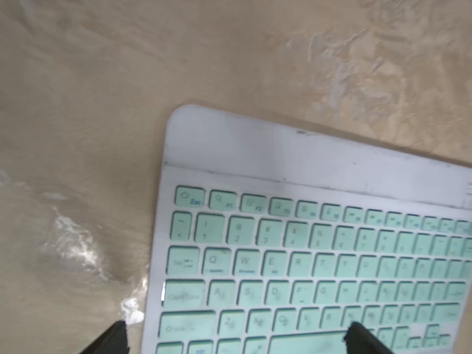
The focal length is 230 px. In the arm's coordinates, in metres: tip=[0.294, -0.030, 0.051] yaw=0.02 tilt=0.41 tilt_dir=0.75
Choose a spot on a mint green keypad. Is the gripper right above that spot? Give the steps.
Mint green keypad: at (284, 267)
Spot straight below the gripper: (223, 271)
Gap right in the picture ≈ 0.037 m
Gap up in the picture ≈ -0.003 m
Picture right, in the arm's axes = (cos(yaw), sin(yaw)) = (cos(0.02), sin(0.02)) = (1.000, 0.020)
Picture up, in the arm's axes = (-sin(yaw), cos(yaw)) = (-0.020, 1.000)
Move = gap right × picture right + gap up × picture up = 0.037 × (1.000, 0.020) + (-0.003) × (-0.020, 1.000) = (0.037, -0.002) m
Target = tip + move = (0.294, -0.030) + (0.037, -0.002) = (0.331, -0.032) m
Distance to move = √(0.037² + (-0.002)²) = 0.037 m
Lined up (within 0.02 m)? 0.037 ≥ 0.02, so no
